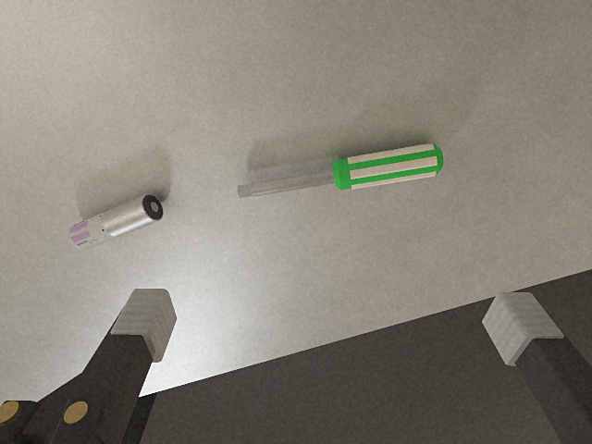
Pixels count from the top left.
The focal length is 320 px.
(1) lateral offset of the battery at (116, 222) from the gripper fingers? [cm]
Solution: Left 13.9 cm
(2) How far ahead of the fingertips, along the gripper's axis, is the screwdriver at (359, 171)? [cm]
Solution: About 11.1 cm
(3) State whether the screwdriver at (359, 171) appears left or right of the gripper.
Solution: Right
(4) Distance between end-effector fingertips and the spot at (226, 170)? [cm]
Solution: About 14.6 cm
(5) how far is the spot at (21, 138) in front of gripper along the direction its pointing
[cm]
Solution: About 13.4 cm
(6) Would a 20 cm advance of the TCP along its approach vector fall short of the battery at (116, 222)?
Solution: No
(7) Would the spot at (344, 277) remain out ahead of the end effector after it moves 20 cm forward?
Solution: No
